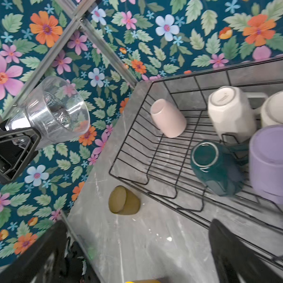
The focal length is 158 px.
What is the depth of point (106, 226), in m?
0.54
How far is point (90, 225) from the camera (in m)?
0.59
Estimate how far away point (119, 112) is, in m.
0.90
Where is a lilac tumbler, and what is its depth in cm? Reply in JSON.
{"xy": [281, 164], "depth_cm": 20.1}
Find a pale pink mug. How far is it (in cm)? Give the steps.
Position in the image: (168, 117)
Endpoints: (153, 102), (181, 133)
Span in the image = √((181 - 153)² + (133 - 102)²) = 42 px
Physical span ≈ 12.5 cm
Depth = focal length × physical span / span in the image = 158 × 12.5 / 42 = 47.0 cm
